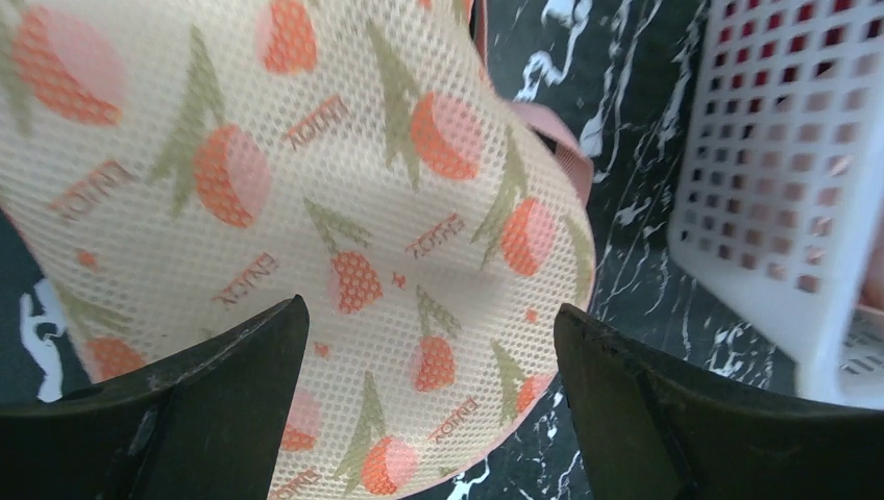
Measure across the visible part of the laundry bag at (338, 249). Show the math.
True span ≈ 17.9 cm
Edges: (30, 249), (593, 249)
Span in pixels = 593 - 30 = 563 px
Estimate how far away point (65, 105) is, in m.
0.11
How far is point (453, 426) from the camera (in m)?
0.18
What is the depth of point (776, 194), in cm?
16.8
